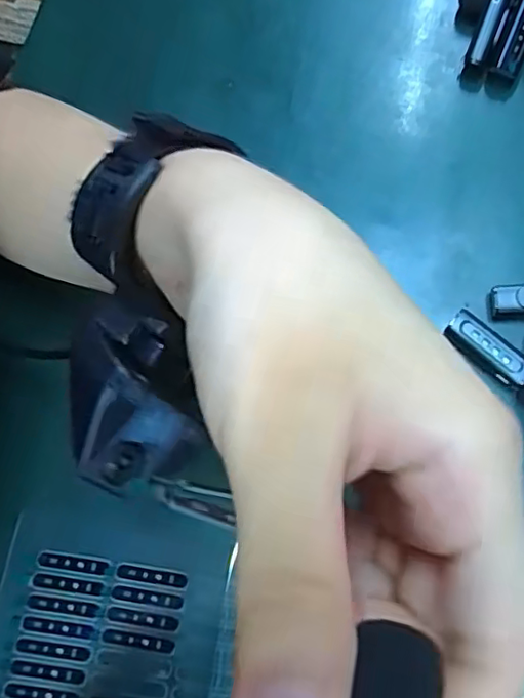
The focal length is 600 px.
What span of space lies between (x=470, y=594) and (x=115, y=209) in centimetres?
12.4

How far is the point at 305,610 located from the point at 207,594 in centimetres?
21.2

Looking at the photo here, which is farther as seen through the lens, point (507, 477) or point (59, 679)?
point (59, 679)

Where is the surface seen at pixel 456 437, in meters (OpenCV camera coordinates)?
(0.035, 0.015, 0.102)

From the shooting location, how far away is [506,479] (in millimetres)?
103

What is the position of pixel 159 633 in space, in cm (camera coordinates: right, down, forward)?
(-4.2, 12.5, 28.7)

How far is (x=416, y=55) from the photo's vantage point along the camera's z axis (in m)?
0.330

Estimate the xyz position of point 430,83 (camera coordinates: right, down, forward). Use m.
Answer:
(0.097, -0.151, 0.323)

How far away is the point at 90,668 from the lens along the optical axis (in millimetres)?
290

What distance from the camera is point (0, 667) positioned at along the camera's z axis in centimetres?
29.5

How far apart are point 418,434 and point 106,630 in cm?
23.8

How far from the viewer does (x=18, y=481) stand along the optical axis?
11.95 inches

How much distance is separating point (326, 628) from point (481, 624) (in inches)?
1.33

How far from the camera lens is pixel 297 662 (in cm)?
8.5

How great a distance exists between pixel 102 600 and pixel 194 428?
0.168 metres

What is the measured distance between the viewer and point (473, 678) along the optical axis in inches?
4.06

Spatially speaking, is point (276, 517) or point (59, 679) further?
point (59, 679)

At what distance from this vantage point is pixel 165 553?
294 mm

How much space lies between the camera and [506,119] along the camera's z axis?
1.045ft
